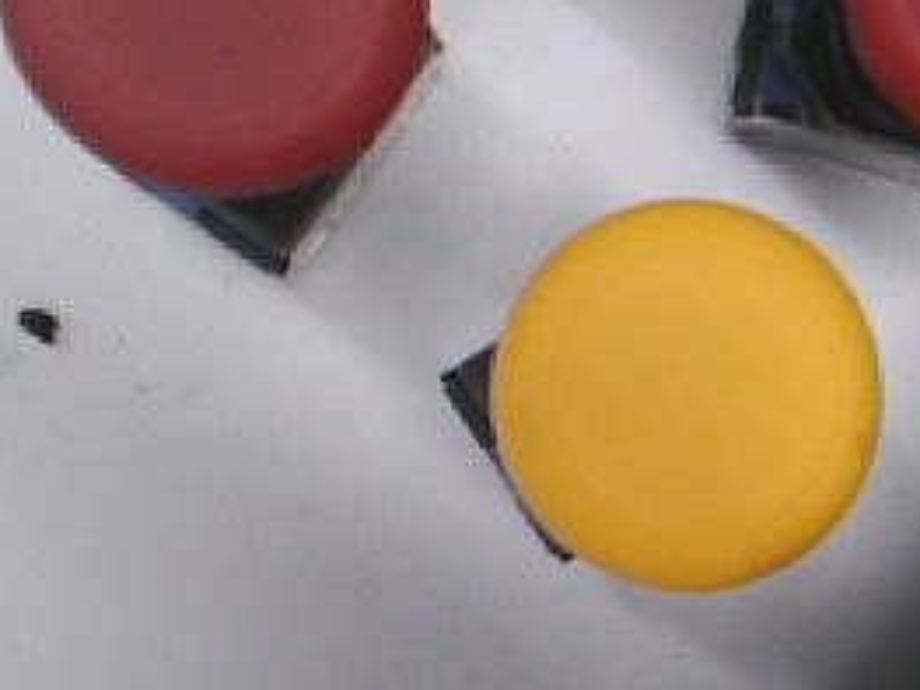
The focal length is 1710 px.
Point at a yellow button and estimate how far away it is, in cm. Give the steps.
Location: (690, 366)
Opposite edges: (494, 394), (879, 394)
Size in the image = 879 - 494 = 385 px
Real size: about 3.8 cm
Depth = focal length * real size / size in the image = 1710 * 3.8 / 385 = 16.9 cm
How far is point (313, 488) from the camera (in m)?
0.23
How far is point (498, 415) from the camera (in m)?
0.17
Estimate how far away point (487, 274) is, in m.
0.24
